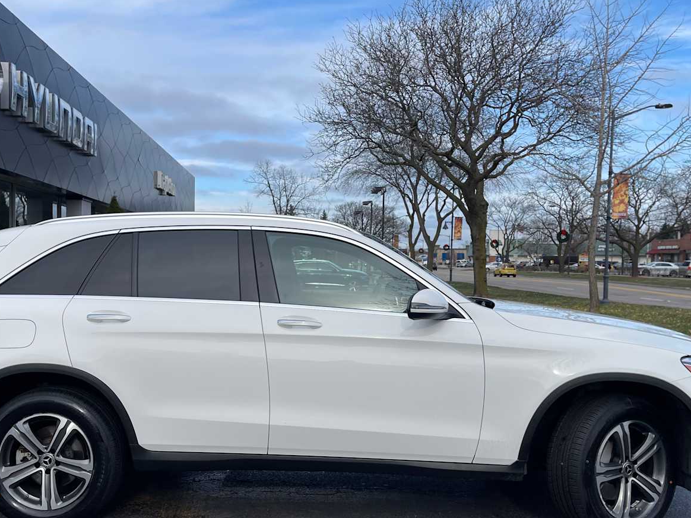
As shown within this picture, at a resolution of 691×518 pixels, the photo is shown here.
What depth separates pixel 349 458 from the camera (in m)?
3.69

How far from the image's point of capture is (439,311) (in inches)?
141

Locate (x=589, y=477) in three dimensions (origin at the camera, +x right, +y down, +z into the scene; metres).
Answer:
(1.33, 1.20, 3.64)

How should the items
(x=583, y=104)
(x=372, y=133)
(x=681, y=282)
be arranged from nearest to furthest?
(x=583, y=104) < (x=372, y=133) < (x=681, y=282)

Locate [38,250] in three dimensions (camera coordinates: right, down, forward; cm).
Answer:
(-185, -5, 392)

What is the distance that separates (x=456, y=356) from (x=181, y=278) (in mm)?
1647

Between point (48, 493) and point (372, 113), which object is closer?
point (48, 493)

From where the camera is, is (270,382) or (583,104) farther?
(583,104)

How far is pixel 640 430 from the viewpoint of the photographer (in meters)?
3.81

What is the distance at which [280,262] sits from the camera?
3897mm

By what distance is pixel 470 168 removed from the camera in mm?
22135

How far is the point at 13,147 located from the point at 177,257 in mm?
10469

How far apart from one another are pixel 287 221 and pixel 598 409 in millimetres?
2090

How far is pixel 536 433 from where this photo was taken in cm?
388

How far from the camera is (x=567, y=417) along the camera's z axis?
3.77 metres

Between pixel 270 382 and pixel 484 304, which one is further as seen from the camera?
pixel 484 304

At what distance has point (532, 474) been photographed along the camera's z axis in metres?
5.01

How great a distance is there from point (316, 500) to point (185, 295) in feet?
5.43

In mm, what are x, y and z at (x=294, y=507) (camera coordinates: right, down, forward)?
(-327, 1600, 4187)

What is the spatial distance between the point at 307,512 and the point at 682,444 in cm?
226

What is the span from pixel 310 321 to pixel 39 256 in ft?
5.56

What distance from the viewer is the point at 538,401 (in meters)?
3.68

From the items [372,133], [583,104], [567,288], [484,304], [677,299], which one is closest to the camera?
[484,304]
